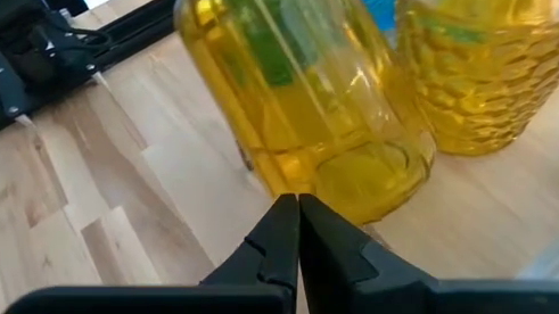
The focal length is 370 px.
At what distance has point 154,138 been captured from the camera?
0.413m

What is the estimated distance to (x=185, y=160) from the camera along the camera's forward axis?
387 mm

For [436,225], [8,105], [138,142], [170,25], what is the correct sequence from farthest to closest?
[170,25]
[8,105]
[138,142]
[436,225]

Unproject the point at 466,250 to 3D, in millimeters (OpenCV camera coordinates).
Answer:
(74, 37, 151)

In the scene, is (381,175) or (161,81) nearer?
(381,175)

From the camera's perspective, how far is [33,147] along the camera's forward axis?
17.05 inches

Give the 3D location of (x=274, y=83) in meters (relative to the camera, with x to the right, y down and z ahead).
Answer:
(-0.001, -0.022, 0.108)

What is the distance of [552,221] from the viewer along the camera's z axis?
15.2cm

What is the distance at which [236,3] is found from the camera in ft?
0.334

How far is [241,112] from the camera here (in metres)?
0.115

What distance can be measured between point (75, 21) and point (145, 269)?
1.582 feet

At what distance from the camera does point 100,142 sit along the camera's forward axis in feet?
1.383

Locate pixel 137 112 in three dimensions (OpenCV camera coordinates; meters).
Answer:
(-0.175, -0.055, 0.442)

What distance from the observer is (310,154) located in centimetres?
11.5

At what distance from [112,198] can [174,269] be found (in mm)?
111

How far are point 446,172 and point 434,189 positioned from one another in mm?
11

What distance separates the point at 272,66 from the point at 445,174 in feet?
0.352

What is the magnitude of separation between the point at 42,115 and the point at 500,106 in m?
0.511

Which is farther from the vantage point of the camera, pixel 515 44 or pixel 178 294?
pixel 515 44

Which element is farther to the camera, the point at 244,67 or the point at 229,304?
the point at 244,67

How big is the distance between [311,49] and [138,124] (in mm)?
370

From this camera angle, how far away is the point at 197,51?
0.367 feet

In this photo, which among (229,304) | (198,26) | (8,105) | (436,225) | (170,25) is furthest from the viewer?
(170,25)
